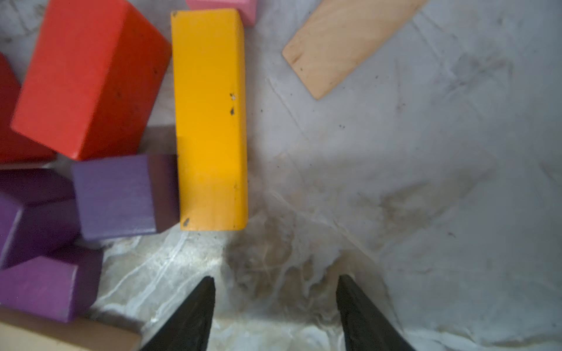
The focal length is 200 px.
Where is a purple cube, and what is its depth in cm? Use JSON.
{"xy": [127, 198], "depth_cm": 7.6}
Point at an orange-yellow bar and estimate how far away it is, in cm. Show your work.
Location: (207, 33)
Endpoints: (176, 121), (245, 118)
Span in the image = sqrt((245 - 176)^2 + (121 - 118)^2) = 69 px
Physical span ≈ 3.0 cm
Depth = focal length * physical span / span in the image = 200 * 3.0 / 69 = 8.7 cm
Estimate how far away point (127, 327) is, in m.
0.11
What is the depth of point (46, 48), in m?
0.07
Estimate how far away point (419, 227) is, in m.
0.10
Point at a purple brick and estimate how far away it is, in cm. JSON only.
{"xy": [49, 287], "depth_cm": 9.5}
